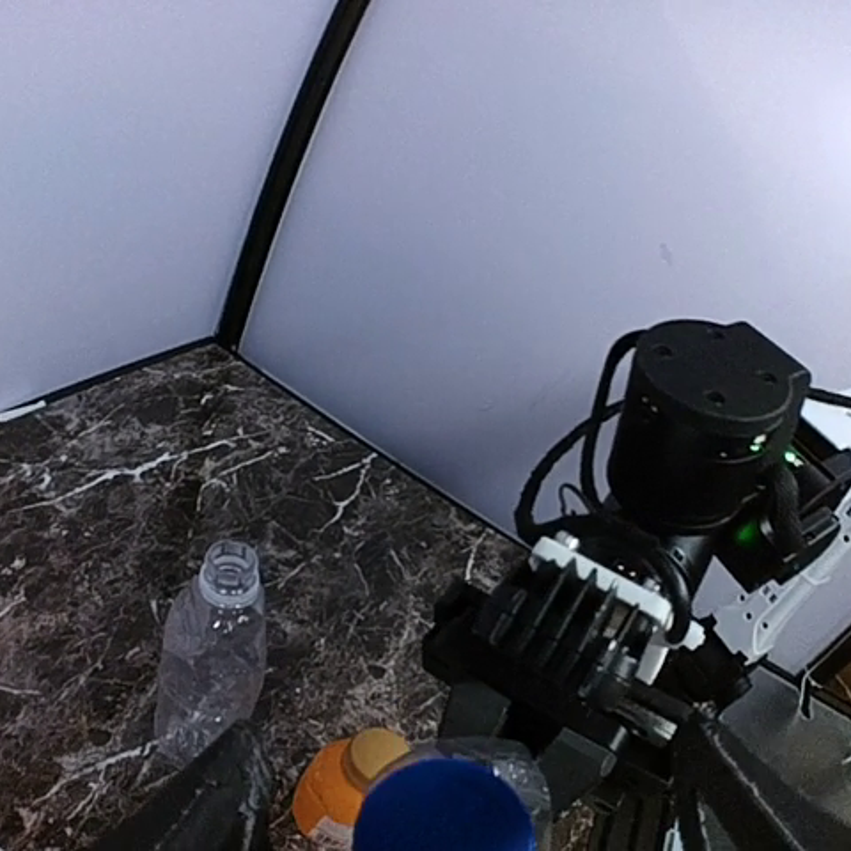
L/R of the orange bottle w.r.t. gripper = left
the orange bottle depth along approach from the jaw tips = 0.140 m
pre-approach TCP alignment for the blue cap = 0.005 m to the left / 0.005 m down
